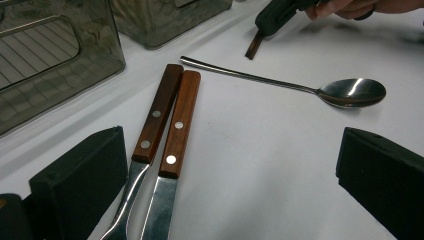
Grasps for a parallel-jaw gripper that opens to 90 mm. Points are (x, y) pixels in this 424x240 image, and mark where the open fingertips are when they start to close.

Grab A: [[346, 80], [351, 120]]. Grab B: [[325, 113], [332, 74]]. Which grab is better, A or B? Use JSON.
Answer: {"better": "A", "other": "slips"}

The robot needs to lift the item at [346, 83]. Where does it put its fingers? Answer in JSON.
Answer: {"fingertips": [[346, 74], [362, 130]]}

